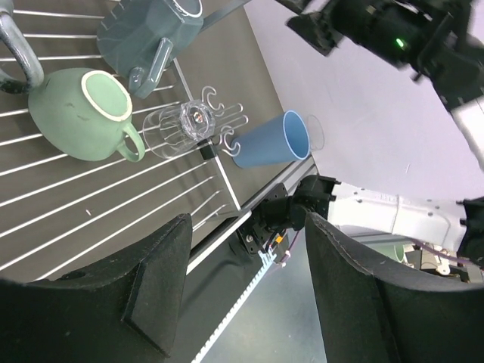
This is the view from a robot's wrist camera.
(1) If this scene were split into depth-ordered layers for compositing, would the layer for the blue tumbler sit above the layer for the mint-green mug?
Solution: No.
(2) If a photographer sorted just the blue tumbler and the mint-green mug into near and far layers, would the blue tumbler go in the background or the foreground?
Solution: The background.
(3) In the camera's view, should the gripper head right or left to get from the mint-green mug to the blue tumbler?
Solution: Right.
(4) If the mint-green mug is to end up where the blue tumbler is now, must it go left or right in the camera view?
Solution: Right.
